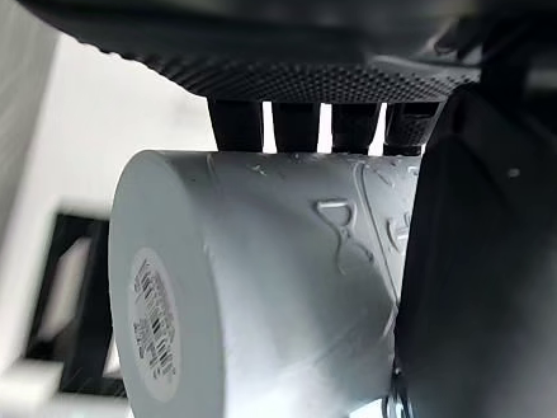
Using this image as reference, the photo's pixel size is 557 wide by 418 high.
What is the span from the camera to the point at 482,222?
0.157 feet

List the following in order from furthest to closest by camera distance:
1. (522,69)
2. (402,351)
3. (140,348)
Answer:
(140,348) > (402,351) > (522,69)

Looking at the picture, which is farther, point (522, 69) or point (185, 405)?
point (185, 405)

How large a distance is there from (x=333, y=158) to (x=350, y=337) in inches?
1.68

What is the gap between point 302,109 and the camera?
0.379ft

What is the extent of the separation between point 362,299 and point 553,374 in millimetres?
34

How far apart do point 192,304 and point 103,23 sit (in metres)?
0.047

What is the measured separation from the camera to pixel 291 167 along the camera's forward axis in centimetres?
8.4

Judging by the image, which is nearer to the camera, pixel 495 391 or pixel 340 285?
pixel 495 391

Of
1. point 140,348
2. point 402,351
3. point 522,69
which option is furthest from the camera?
point 140,348

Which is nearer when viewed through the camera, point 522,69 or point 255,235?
point 522,69

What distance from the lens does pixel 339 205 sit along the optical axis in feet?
0.263

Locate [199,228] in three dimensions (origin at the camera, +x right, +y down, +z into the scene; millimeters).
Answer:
(-14, 3, 69)

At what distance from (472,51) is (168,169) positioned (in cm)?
5.8

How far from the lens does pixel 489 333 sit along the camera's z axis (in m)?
0.049

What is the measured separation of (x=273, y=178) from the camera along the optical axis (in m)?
0.080

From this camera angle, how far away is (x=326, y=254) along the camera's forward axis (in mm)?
73

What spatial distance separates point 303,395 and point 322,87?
5.9 centimetres

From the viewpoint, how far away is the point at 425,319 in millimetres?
59

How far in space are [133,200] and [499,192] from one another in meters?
0.079

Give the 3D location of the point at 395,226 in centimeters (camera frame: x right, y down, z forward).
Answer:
(2.6, 0.4, 8.3)

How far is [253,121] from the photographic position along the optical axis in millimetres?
115

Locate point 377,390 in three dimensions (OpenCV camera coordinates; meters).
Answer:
(0.021, 0.038, 0.077)
